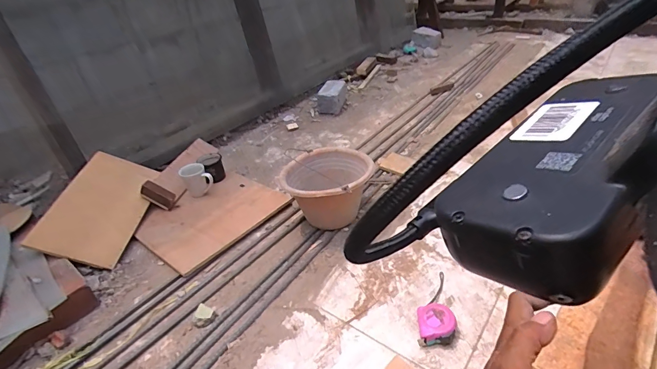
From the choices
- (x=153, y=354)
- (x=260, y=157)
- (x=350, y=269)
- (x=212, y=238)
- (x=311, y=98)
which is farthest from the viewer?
(x=311, y=98)

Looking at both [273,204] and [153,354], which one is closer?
[153,354]

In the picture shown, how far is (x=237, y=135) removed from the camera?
183.4cm

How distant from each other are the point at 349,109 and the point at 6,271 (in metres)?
1.456

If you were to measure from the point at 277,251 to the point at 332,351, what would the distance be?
0.348m

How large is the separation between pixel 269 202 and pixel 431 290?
592 mm

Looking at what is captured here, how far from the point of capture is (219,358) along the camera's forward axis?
0.774 metres

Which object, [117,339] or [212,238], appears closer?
[117,339]

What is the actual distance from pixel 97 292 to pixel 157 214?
1.080 ft

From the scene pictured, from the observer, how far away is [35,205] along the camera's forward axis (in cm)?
140.3

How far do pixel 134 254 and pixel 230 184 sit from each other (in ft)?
1.313

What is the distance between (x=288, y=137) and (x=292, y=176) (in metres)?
0.603

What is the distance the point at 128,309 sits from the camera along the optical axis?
929 millimetres

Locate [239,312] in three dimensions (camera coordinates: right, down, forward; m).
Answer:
(-0.211, 0.305, 0.876)

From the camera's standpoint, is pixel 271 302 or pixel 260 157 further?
pixel 260 157

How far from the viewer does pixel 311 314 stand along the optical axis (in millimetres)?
865

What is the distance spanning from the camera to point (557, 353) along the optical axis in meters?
0.256

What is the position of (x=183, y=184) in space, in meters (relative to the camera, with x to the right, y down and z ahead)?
(-0.499, -0.001, 1.263)

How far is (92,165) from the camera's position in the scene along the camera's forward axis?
127.1 cm

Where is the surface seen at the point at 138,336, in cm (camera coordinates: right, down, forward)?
(-44.0, 35.3, 85.5)

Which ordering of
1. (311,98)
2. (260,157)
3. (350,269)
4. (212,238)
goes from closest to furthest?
(350,269), (212,238), (260,157), (311,98)

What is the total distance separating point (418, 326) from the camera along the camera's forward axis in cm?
78.7

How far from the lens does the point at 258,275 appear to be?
97.5 centimetres
